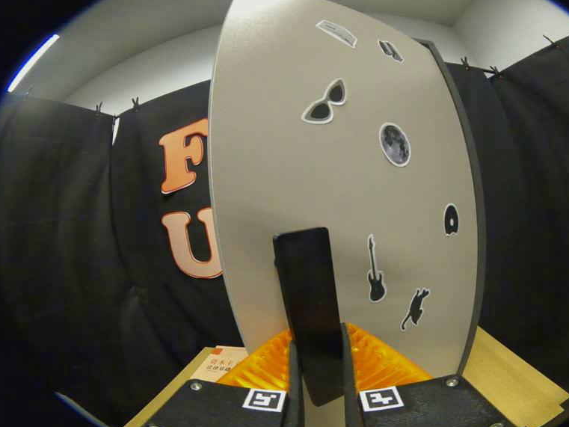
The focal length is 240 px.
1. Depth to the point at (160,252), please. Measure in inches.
Approximately 34.3 in.
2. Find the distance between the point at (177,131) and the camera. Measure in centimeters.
Approximately 87.1 cm.
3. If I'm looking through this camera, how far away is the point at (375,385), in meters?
Approximately 0.066 m.
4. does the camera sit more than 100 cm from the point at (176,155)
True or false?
False.
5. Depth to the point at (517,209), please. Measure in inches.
Approximately 25.3 in.
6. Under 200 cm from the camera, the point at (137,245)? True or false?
True.
